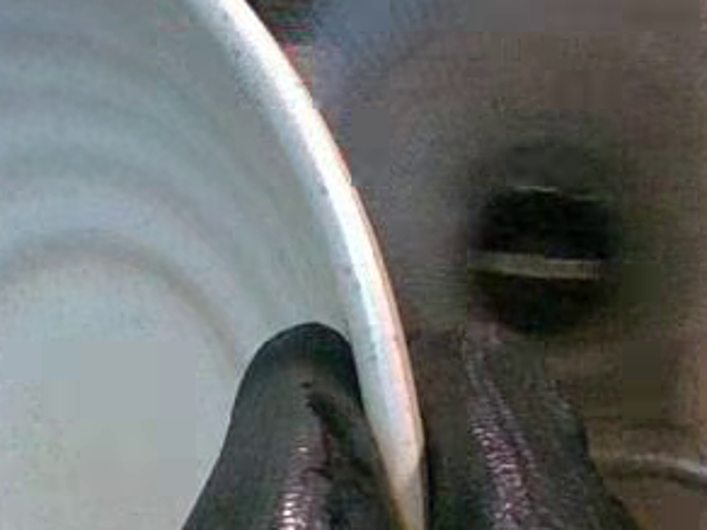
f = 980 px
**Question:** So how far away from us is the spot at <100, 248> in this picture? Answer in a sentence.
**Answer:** The camera is 0.134 metres from the spot at <100, 248>.

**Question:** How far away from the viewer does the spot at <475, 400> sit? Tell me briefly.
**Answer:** Approximately 0.075 metres.

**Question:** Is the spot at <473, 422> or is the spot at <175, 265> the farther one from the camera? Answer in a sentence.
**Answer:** The spot at <175, 265> is deeper.

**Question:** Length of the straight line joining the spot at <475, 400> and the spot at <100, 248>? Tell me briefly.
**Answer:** 0.075 metres or so.

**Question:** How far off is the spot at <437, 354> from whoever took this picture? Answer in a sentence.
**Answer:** It's 0.082 metres away.

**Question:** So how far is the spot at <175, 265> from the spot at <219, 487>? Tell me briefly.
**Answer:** About 0.062 metres.

